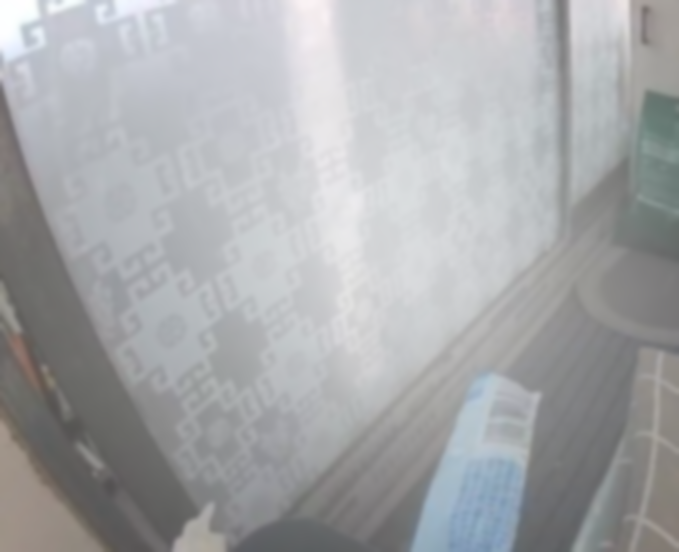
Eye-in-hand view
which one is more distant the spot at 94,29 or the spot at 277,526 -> The spot at 277,526
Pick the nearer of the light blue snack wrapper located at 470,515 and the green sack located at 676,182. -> The light blue snack wrapper
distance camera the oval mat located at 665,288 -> 41.5 inches
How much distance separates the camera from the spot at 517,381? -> 35.0 inches
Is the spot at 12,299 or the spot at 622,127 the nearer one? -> The spot at 12,299
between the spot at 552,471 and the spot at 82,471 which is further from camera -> The spot at 552,471
